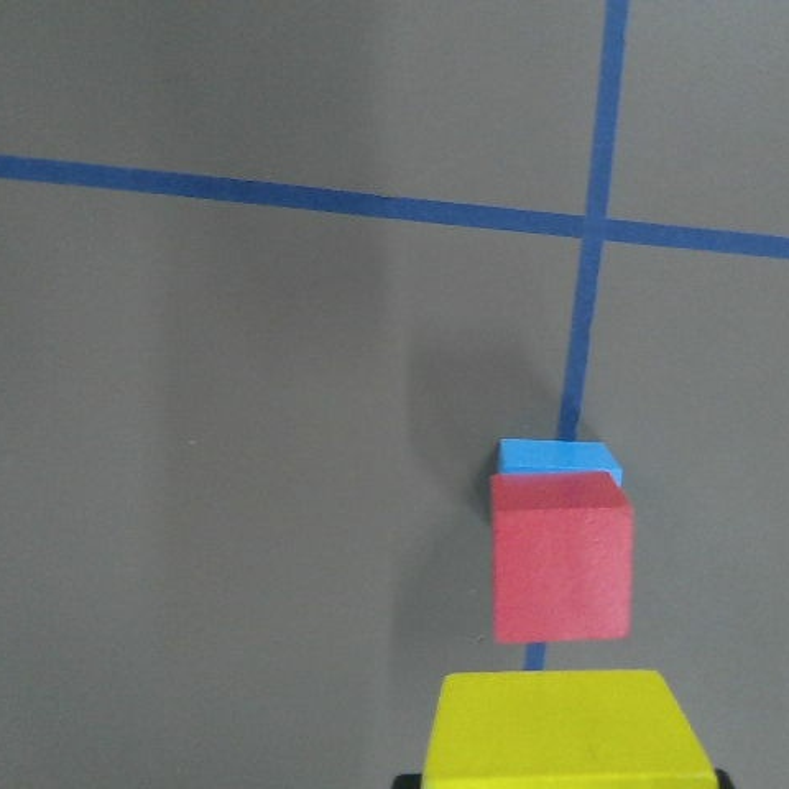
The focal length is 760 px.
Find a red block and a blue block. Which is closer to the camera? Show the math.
Red block: at (562, 526), depth ~ 26.9 cm
Blue block: at (523, 456), depth ~ 33.7 cm
Depths: 26.9 < 33.7
Closer to the camera: red block
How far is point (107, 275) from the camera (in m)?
0.343
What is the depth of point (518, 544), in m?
0.269
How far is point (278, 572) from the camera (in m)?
0.372
